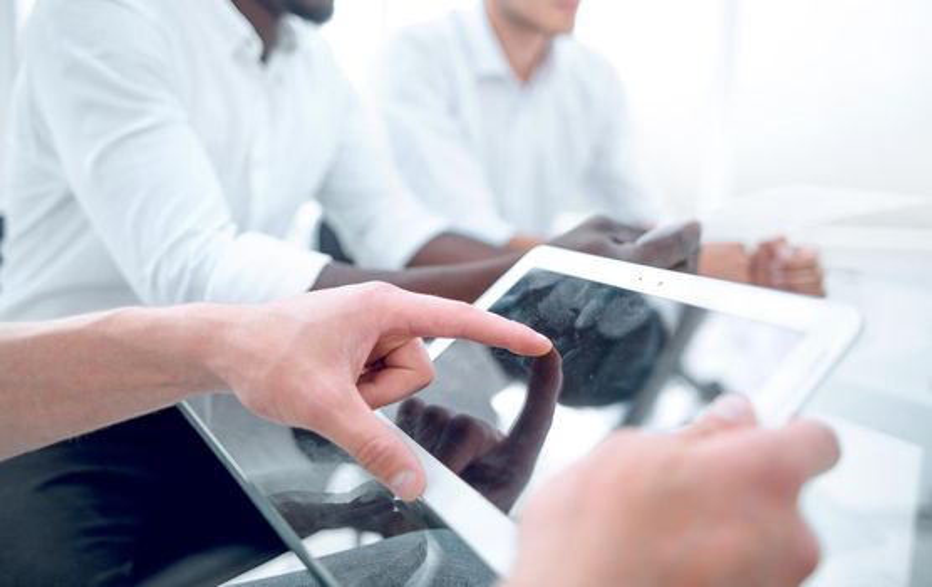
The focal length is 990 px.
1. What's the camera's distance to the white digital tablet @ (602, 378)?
48.2 cm.
